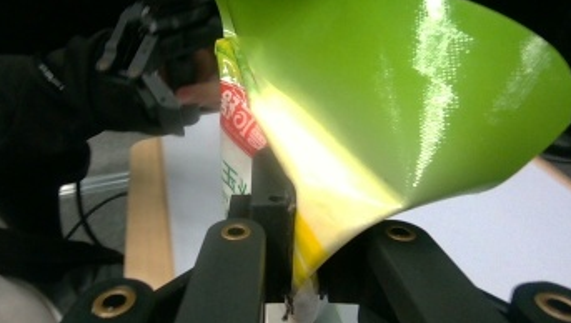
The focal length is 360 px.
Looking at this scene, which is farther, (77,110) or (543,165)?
(543,165)

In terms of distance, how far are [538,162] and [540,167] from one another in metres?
0.011

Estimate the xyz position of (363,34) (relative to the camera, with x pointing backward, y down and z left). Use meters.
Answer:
(-0.085, -0.029, -0.018)

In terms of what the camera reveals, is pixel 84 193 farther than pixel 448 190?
Yes

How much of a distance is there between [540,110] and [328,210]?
0.146 ft

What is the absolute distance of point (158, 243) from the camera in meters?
0.430

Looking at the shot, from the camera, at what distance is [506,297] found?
0.363 meters

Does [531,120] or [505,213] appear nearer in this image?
[531,120]

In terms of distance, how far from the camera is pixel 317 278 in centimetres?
8.1

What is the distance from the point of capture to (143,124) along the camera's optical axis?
364mm

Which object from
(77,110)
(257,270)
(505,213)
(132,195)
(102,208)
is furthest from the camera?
(102,208)

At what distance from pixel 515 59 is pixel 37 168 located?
20.08 inches

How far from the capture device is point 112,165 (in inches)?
57.82

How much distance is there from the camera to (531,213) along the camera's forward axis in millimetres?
443

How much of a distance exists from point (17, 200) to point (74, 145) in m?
0.160

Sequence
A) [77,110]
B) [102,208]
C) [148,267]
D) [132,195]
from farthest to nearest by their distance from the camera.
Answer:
[102,208] > [132,195] > [148,267] > [77,110]

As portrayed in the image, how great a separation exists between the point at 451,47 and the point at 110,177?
1.528m

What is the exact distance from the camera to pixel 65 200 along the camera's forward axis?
1.366 m

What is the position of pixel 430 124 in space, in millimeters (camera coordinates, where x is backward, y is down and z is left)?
(-74, -8, -29)

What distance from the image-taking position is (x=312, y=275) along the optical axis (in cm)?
7.8

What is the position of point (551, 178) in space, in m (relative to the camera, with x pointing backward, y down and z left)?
(-0.488, 0.023, -0.342)

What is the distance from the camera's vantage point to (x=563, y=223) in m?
0.431

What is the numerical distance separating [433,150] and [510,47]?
2.5 cm
